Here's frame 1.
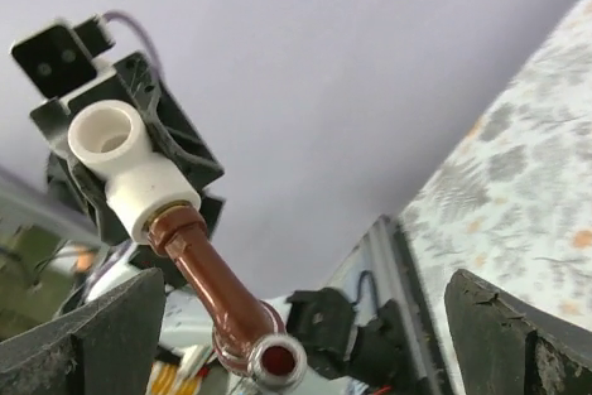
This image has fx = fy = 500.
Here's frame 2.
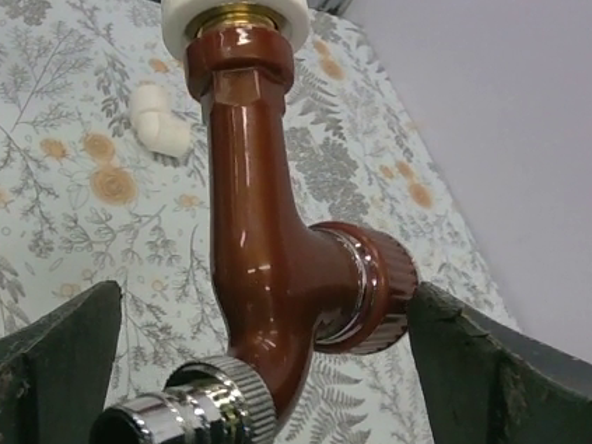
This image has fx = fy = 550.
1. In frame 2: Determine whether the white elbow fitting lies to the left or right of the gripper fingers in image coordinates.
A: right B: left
B: left
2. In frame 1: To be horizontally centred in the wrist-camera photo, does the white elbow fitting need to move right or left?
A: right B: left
A: right
